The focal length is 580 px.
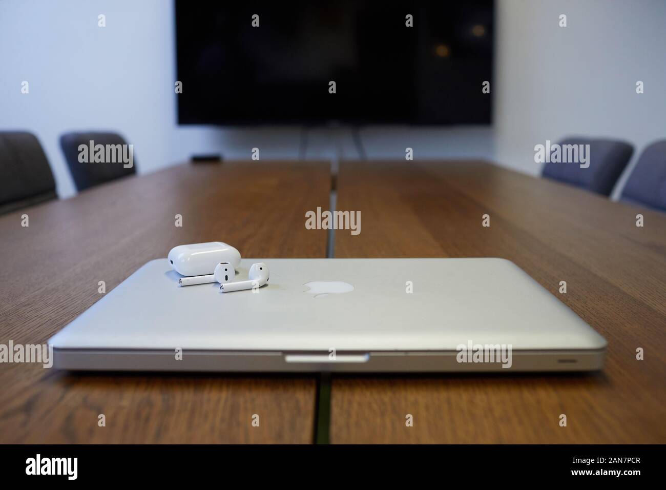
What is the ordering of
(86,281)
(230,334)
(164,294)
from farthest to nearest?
1. (86,281)
2. (164,294)
3. (230,334)

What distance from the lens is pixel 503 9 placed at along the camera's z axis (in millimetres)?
3270

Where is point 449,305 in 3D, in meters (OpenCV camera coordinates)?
(0.08, 0.04, 0.39)

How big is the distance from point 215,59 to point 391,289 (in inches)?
118

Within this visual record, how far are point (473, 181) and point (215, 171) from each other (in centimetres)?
84

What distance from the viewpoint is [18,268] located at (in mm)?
628

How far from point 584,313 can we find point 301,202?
2.43ft

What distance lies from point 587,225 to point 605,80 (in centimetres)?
282

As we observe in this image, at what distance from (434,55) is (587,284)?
286cm

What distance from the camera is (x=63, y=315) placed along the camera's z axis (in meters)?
0.46

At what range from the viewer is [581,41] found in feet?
10.7

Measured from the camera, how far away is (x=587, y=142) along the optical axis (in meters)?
1.83

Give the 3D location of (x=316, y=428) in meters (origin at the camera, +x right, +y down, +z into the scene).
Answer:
(-0.01, 0.10, 0.31)

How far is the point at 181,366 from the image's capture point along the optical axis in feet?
1.12

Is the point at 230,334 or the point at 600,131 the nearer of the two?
the point at 230,334

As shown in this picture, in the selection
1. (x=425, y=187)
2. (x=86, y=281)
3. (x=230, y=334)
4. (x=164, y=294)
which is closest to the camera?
(x=230, y=334)

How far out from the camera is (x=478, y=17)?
318 centimetres

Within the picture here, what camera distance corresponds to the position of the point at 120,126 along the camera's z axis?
3.41 meters

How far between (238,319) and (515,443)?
175mm

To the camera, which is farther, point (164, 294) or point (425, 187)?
point (425, 187)

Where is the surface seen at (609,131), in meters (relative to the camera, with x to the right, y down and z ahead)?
(1.58, -0.65, 3.34)

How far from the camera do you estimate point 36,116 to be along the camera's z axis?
3.41m

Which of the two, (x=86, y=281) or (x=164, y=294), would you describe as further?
(x=86, y=281)
